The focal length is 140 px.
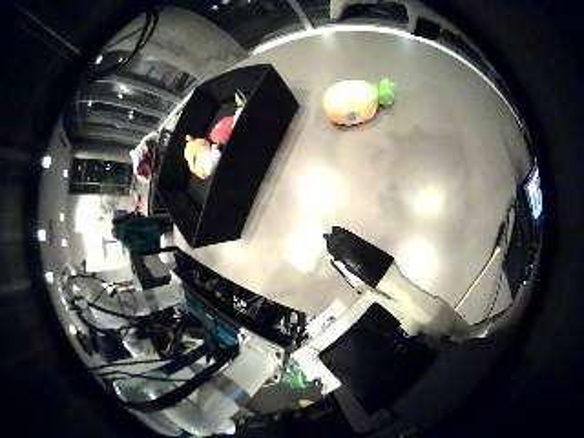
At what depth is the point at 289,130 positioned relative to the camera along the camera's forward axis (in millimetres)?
301

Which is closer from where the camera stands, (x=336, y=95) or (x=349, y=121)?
(x=336, y=95)

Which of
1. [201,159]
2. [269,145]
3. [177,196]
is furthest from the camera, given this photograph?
[177,196]

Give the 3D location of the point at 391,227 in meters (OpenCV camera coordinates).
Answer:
(0.184, 0.021, 0.212)

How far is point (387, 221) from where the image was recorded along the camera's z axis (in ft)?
0.70

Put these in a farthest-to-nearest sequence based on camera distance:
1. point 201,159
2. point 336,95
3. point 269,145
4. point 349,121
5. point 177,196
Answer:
point 177,196, point 201,159, point 269,145, point 349,121, point 336,95

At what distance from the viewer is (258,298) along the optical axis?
16.34 inches

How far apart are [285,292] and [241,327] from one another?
16.6 centimetres

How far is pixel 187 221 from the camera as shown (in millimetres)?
310

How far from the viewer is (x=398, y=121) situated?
19.5 cm

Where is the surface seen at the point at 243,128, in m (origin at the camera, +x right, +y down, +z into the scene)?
(-0.079, -0.149, 0.204)

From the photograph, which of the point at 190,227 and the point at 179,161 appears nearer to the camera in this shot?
the point at 190,227

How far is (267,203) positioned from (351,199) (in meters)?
0.19

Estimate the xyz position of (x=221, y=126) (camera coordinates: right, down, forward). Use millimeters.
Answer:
(-180, -236, 301)

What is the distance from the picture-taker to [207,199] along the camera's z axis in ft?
0.71

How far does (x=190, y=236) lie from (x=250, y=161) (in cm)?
21.5

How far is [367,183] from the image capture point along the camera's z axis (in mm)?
231

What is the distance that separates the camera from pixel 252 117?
20.5 centimetres

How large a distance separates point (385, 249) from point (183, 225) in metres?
0.45

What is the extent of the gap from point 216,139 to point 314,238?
1.181ft

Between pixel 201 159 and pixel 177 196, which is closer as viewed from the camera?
pixel 201 159

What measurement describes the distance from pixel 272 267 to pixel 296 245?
86 mm

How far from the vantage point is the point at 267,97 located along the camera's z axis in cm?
20.1
